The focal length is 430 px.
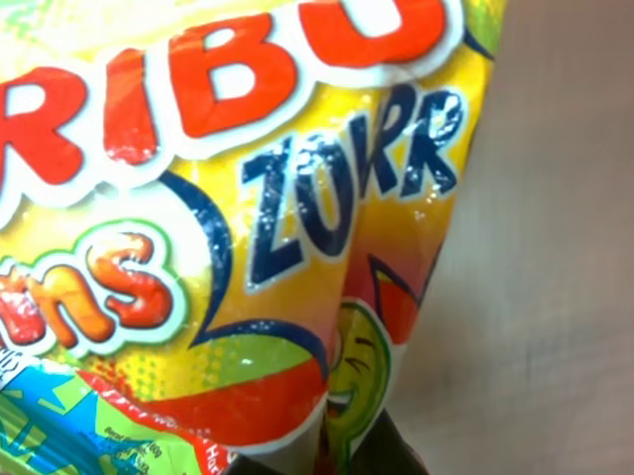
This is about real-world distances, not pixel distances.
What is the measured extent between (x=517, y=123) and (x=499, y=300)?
10.1 centimetres

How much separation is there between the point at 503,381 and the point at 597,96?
0.17 metres

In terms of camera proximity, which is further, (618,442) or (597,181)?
(597,181)

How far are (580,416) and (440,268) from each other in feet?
0.32

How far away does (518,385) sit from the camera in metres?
0.21

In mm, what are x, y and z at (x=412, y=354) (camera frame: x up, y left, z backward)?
(-63, -52, -230)

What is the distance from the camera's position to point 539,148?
0.771 feet

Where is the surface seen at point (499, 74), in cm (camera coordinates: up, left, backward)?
(9.6, -10.8, -24.9)

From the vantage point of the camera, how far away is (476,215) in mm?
236

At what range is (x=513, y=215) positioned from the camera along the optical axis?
0.759 ft

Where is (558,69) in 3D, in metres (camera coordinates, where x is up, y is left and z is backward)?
(0.097, -0.139, -0.241)

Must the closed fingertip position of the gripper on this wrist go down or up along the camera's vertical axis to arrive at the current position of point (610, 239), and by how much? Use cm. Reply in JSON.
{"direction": "up", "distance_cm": 3.3}

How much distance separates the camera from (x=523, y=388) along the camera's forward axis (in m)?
0.21

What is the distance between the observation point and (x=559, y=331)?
214 mm

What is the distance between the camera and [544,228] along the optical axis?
0.23 metres

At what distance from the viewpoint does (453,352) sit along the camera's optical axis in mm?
225

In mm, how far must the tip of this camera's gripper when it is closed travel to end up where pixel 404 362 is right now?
147

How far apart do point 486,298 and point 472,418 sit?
0.06 metres

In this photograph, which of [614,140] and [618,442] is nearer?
[618,442]

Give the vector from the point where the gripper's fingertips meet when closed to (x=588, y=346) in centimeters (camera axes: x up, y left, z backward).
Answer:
(-2.0, -13.4, -11.5)

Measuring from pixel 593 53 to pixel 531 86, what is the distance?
3.8cm

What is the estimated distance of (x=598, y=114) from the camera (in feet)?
0.76

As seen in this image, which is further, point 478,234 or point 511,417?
point 478,234

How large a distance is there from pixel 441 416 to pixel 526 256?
0.10 m
